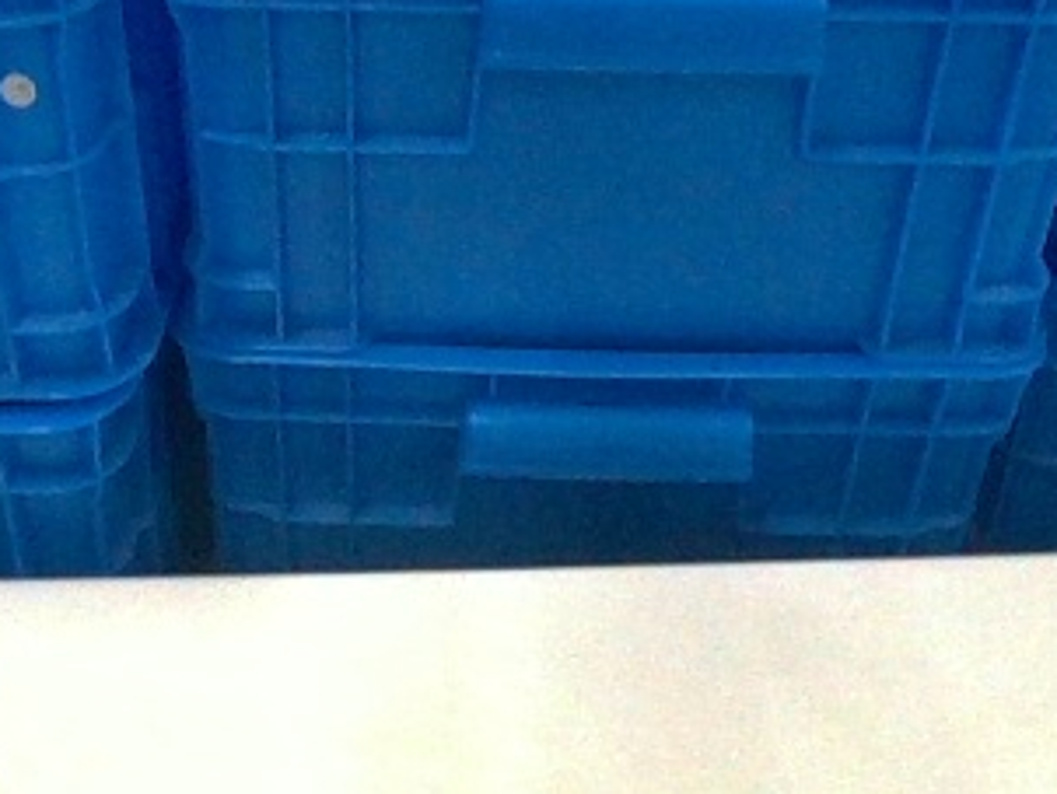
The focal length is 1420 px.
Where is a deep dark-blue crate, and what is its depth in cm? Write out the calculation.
Pixel: (376, 456)
Opposite edges: (213, 452), (986, 466)
Span in the image = √((986 - 213)² + (466 - 452)²) = 773 px
Actual span ≈ 28.8 cm
Depth = focal length · actual span / span in the image = 1420 · 28.8 / 773 = 52.9 cm
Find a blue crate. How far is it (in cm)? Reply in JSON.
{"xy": [624, 117], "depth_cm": 45.1}
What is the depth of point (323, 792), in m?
0.399
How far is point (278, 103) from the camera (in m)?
0.452
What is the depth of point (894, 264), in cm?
48.0
